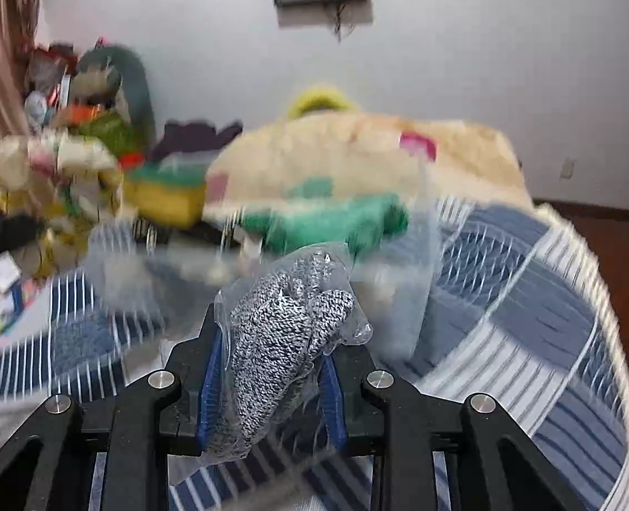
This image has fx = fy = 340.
What's the depth to the blue patterned bedspread located at x=525, y=308 in millimetres? That's 198mm.
What's the depth to the cloth located at x=46, y=180 in millimetres? That's 135mm.
What's the depth to the spot at pixel x=226, y=229 in millimetres? That's 202mm.
What's the depth to the spot at pixel x=488, y=239 in millimetres? That's 248mm.
